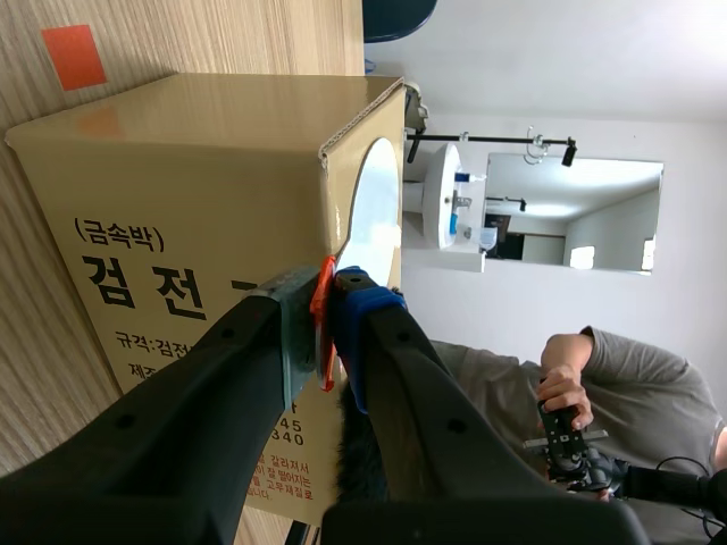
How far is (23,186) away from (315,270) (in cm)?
10.6

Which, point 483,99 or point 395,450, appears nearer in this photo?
point 395,450

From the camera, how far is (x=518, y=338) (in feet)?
8.051

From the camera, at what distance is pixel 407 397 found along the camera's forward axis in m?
0.072

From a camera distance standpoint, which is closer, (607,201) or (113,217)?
(113,217)

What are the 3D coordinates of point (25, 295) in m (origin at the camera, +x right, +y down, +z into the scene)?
(-0.121, 0.009, 0.154)

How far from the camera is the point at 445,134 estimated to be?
2482 millimetres

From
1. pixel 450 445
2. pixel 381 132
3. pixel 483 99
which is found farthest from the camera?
pixel 483 99

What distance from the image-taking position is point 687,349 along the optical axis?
7.282ft

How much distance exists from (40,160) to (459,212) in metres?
2.483

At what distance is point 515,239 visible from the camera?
2.606 metres

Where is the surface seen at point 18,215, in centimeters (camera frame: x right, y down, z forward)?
(-11.6, -1.8, 14.4)

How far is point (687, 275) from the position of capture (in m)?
2.211

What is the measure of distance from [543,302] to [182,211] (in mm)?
2501

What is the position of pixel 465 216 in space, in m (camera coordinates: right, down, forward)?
(0.536, -0.302, 2.514)

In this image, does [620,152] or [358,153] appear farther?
[620,152]

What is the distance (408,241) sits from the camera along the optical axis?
2.511 meters

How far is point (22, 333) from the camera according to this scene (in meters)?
0.155

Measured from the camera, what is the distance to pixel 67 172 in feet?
0.436

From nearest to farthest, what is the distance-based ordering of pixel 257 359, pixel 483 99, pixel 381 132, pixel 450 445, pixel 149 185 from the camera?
pixel 450 445
pixel 257 359
pixel 149 185
pixel 381 132
pixel 483 99

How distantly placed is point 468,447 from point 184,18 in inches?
9.31

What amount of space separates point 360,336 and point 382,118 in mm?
85

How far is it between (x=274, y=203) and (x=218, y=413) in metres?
0.062
